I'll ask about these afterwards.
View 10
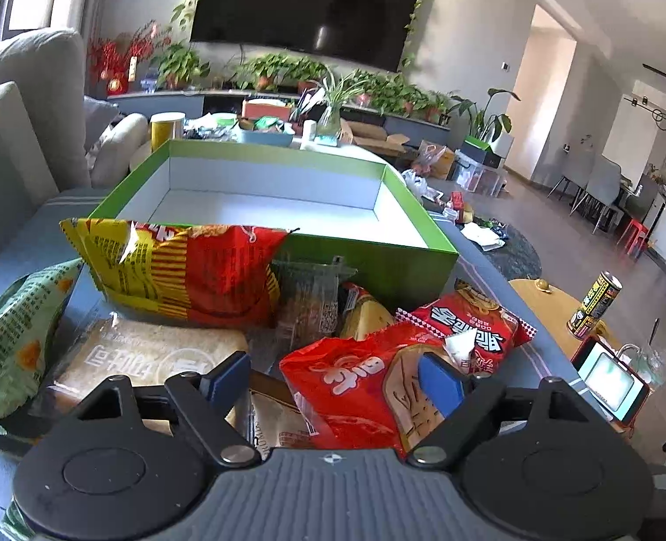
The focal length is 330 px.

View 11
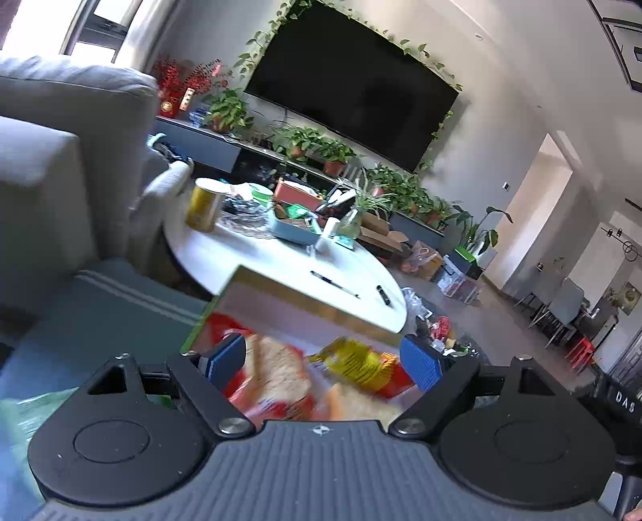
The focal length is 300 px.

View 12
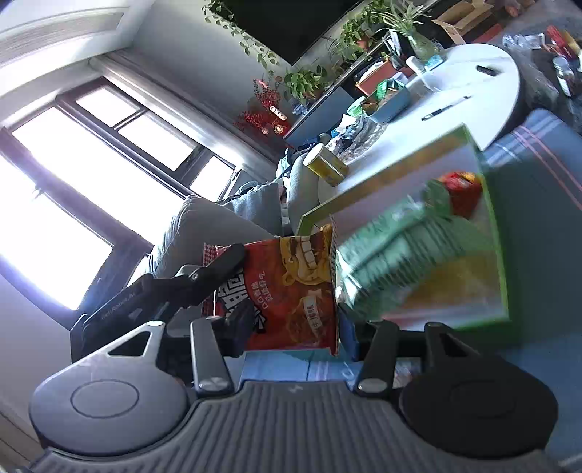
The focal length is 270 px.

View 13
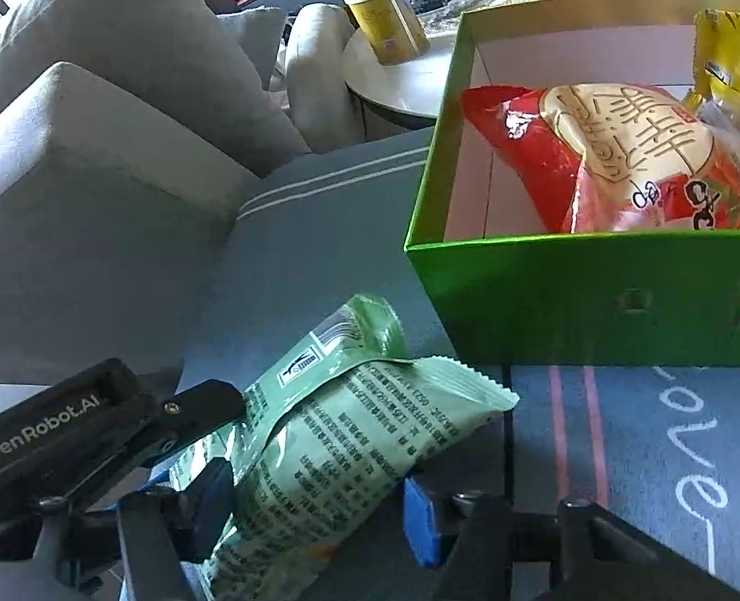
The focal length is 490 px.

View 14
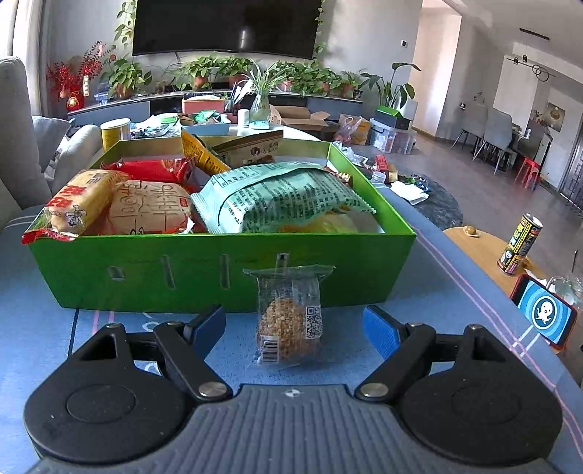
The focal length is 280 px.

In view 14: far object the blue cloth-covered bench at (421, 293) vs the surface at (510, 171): the surface at (510, 171)
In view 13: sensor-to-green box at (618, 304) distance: 13.2 centimeters
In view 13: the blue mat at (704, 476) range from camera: 12.0 centimeters
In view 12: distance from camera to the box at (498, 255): 12.3 centimeters
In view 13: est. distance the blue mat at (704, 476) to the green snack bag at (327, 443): 11.8 centimeters
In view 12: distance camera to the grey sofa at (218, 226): 49.1 centimeters
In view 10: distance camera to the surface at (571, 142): 310.1 centimeters
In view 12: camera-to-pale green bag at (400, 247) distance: 16.9 centimeters
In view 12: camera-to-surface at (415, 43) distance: 63.2 centimeters
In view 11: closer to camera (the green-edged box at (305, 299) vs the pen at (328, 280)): the green-edged box
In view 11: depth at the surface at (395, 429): 5.9 centimeters
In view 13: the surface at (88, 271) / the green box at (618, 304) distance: 32.0 centimeters
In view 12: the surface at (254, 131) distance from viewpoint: 205.9 centimeters
